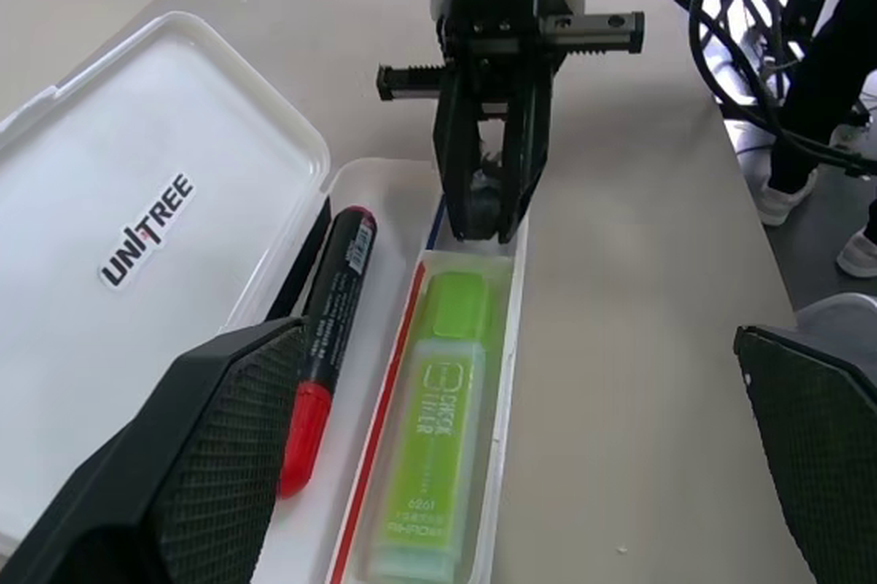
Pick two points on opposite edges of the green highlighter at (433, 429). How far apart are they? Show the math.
True size ≈ 2.5 cm
Opposite edges: (396, 423), (476, 437)
Size in the image = √((476 − 396)² + (437 − 423)²) = 81 px
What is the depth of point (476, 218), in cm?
23.2
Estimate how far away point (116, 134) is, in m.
0.20
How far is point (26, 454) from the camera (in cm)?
14.1
